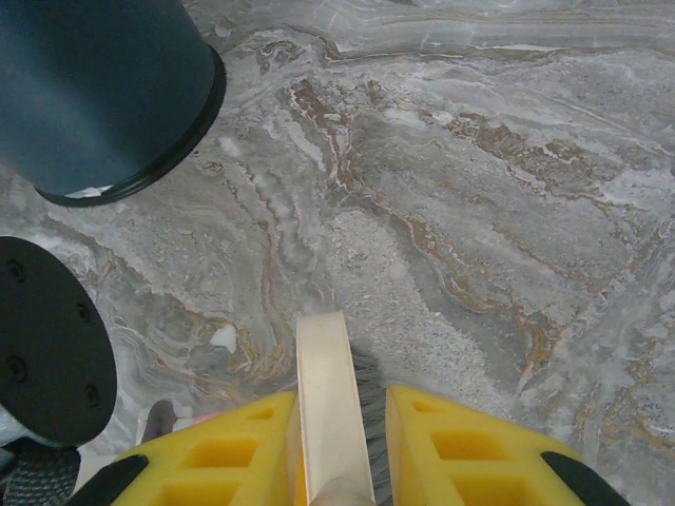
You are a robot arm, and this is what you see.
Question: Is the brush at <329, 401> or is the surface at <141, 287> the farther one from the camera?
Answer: surface at <141, 287>

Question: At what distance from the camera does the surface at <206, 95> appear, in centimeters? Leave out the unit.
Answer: 38.6

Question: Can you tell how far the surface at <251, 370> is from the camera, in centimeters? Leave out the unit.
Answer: 27.0

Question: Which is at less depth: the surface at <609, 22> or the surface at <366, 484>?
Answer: surface at <366, 484>

